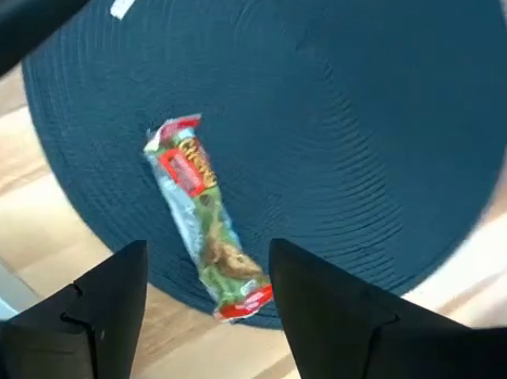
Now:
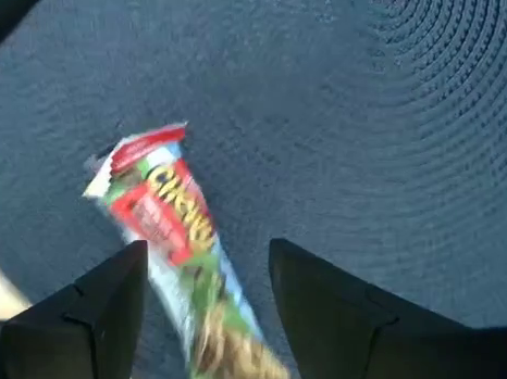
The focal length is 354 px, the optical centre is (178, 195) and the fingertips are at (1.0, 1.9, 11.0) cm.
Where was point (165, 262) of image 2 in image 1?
[188, 194]
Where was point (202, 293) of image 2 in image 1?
[210, 214]
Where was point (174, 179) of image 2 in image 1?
[194, 147]
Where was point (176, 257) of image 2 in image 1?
[196, 191]
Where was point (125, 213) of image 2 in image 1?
[166, 163]
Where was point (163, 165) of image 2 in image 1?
[187, 138]
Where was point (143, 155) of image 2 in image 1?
[176, 132]
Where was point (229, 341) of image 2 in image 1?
[223, 249]
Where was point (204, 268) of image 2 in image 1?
[211, 196]
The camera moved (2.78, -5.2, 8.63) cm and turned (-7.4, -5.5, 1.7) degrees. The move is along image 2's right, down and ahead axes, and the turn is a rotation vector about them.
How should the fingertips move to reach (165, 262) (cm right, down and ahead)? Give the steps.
In image 1: (188, 194)
Lens distortion: small
With the camera's turn undone = (188, 194) rotated by (7.4, 5.5, -1.7) degrees = (222, 147)
Shift in y = 147 - 262 = -115 px
Pixels from centre = 147 - 195 = -48 px
Depth = (focal length * move down - pixels from centre * move ahead) / shift = (354 * (-5.2) - (-48) * 8.63) / (-115) = (-1840.8 - (-414.24)) / (-115) = -1426.56 / (-115) = 12.4 cm
Right of the camera = (x - centre x) * depth / focal length = (165 - 178) * 12.4 / 354 = -0.5 cm
Down from the camera = (y - centre y) * depth / focal length = (262 - 195) * 12.4 / 354 = 2.3 cm
Offset = (right, down, depth) - fingertips = (-0.5, 2.3, 12.4) - (1.0, 1.9, 11.0) = (-1.5, 0.4, 1.4) cm
Would the fingertips close on that exact spot? maybe
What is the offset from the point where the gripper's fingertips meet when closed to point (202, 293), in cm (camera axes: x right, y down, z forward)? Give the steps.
In image 1: (210, 214)
Lens distortion: small
With the camera's turn undone = (210, 214) rotated by (7.4, 5.5, -1.7) degrees = (245, 167)
Shift in y = 167 - 293 = -126 px
Pixels from centre = 167 - 195 = -28 px
Depth = (focal length * move down - pixels from centre * move ahead) / shift = (354 * (-5.2) - (-28) * 8.63) / (-126) = (-1840.8 - (-241.64)) / (-126) = -1599.16 / (-126) = 12.7 cm
Right of the camera = (x - centre x) * depth / focal length = (202 - 178) * 12.7 / 354 = 0.9 cm
Down from the camera = (y - centre y) * depth / focal length = (293 - 195) * 12.7 / 354 = 3.5 cm
Offset = (right, down, depth) - fingertips = (0.9, 3.5, 12.7) - (1.0, 1.9, 11.0) = (-0.1, 1.6, 1.7) cm
Would the fingertips close on that exact spot? no
